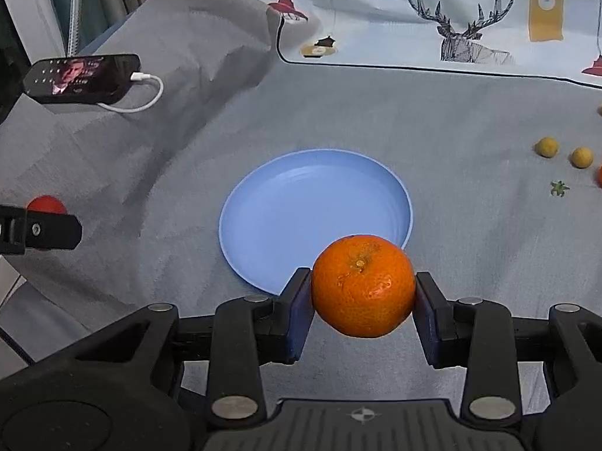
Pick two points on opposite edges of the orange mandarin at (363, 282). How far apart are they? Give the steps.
True size ≈ 3.3 cm
Endpoints: (363, 234), (363, 338)
Size in the image = 338 − 234 = 104 px
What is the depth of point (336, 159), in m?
0.507
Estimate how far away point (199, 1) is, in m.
0.529
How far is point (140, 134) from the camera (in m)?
0.422
